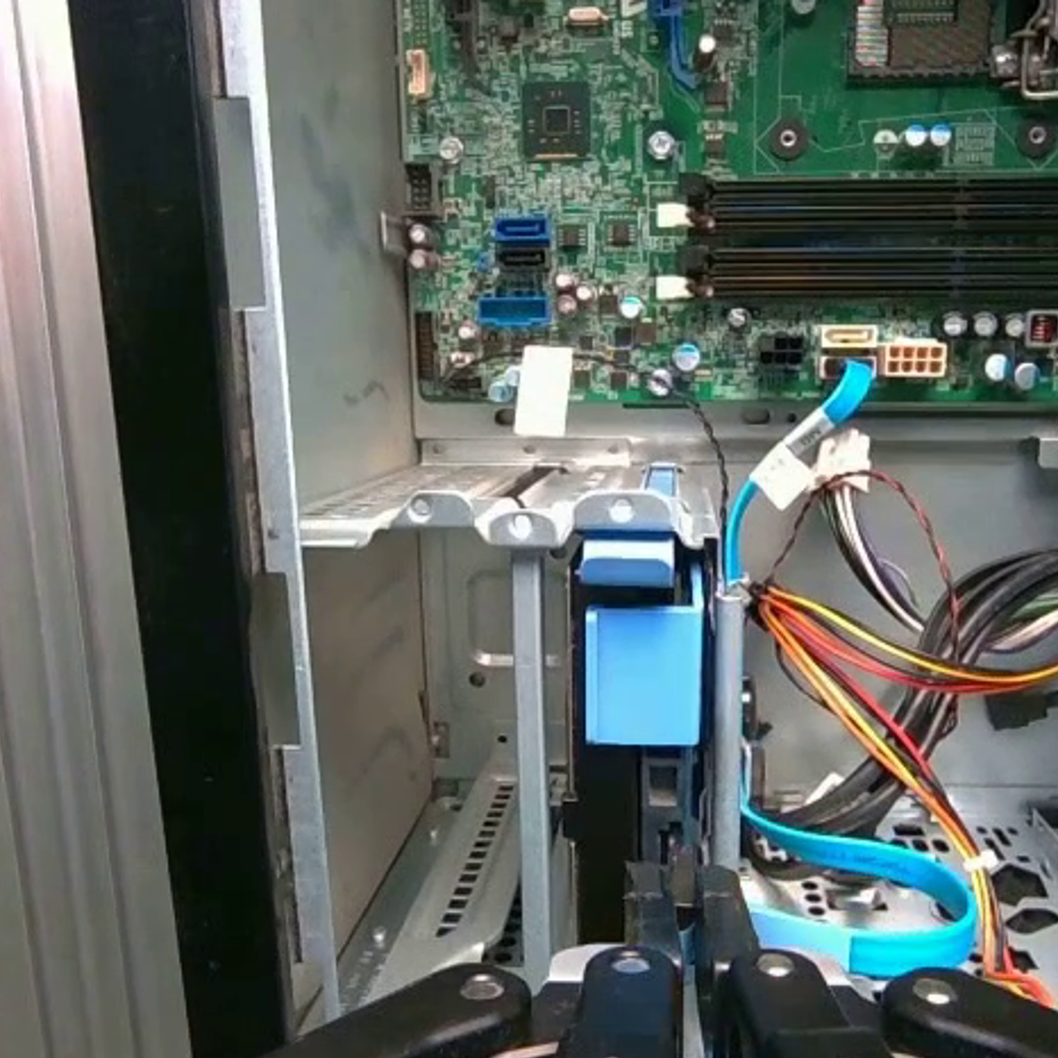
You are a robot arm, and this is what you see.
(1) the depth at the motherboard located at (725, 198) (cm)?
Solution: Roughly 27.6 cm from the viewpoint.
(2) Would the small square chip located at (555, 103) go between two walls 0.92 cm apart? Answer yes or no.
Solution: No.
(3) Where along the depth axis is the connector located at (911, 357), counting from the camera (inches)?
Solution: I'd say 10.9 in.
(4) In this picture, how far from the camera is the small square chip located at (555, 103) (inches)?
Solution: Somewhere near 11.0 in.
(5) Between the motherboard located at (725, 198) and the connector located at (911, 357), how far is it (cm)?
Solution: Close to 7.5 cm.
